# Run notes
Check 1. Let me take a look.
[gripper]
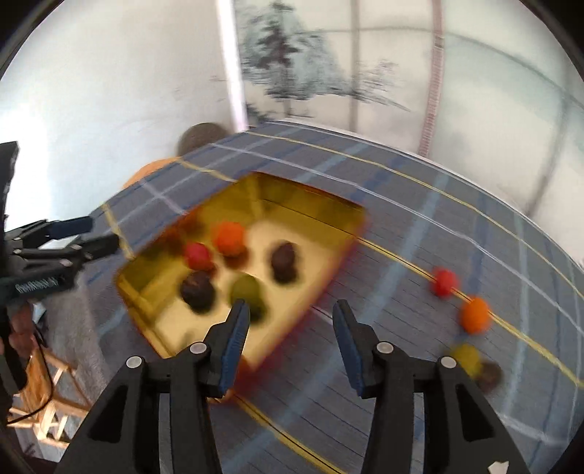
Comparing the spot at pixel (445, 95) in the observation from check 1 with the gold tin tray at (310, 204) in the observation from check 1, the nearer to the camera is the gold tin tray at (310, 204) in the observation from check 1.
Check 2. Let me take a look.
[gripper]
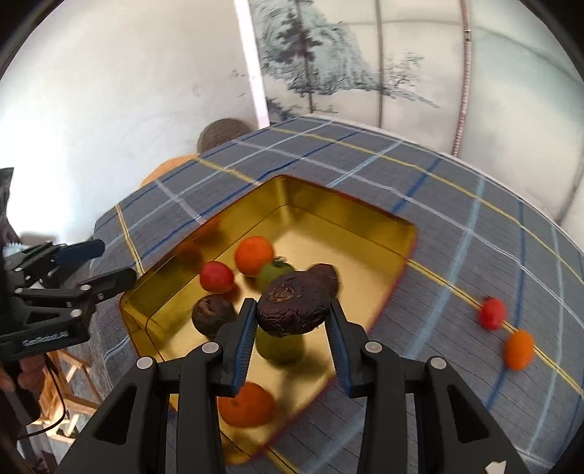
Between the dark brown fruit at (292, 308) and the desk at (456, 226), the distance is 26.7 centimetres.
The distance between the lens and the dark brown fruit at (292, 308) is 10.4 centimetres.
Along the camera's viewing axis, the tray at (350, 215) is 23.5 centimetres out.
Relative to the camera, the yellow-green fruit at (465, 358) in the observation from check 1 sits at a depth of 12.7 centimetres.
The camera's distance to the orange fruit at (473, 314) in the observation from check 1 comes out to 15.9 centimetres.
